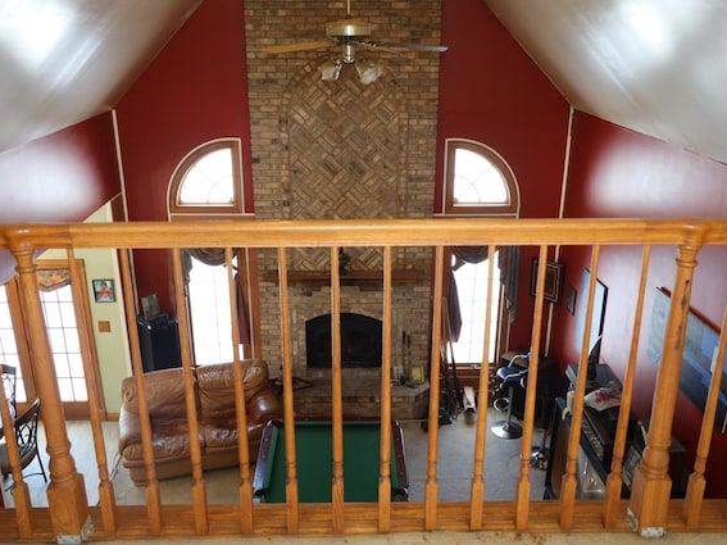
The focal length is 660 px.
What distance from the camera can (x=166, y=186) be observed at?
785 cm

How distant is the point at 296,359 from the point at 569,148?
4.15 metres

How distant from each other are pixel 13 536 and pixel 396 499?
306 centimetres

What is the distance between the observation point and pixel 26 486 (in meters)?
2.04

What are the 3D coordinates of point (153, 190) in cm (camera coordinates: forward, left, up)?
(787, 251, 98)

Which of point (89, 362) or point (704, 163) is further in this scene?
point (704, 163)

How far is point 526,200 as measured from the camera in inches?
316

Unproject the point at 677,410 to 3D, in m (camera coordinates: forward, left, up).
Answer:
(5.20, -2.45, -1.08)

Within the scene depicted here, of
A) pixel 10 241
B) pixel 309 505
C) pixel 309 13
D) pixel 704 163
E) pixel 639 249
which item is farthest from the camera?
pixel 309 13

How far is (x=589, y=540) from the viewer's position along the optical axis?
208 centimetres

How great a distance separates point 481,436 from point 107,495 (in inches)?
45.9

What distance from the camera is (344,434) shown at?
5.59m

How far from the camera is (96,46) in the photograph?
5.08m

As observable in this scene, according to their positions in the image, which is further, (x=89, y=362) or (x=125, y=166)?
(x=125, y=166)

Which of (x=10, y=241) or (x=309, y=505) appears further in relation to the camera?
(x=309, y=505)

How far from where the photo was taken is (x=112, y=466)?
7214mm

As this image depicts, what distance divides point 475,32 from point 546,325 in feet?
11.8

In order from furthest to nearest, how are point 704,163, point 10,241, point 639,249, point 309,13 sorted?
point 309,13
point 639,249
point 704,163
point 10,241

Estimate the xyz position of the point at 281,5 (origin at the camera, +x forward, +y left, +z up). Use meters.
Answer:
(7.07, 0.88, 2.86)

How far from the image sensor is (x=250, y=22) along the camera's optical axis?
716 cm

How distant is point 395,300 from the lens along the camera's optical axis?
8.09 m

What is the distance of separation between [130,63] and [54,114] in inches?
48.9

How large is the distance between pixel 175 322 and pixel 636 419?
5.42 meters
